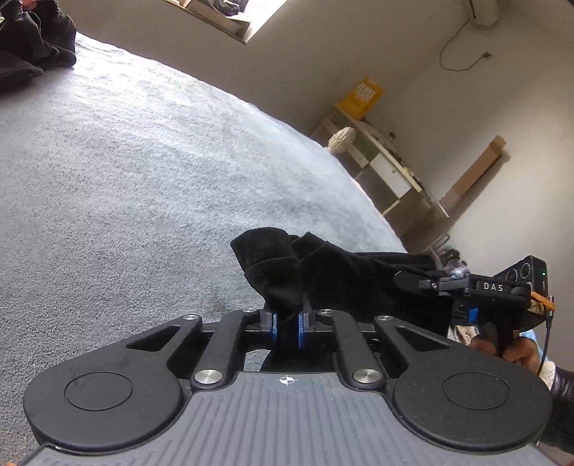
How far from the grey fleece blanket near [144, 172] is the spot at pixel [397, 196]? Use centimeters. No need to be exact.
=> Looks like 133 cm.
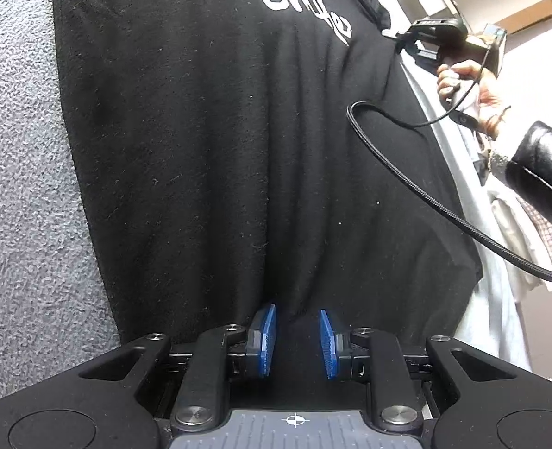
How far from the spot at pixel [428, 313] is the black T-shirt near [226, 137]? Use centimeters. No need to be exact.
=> Looks like 21 cm.
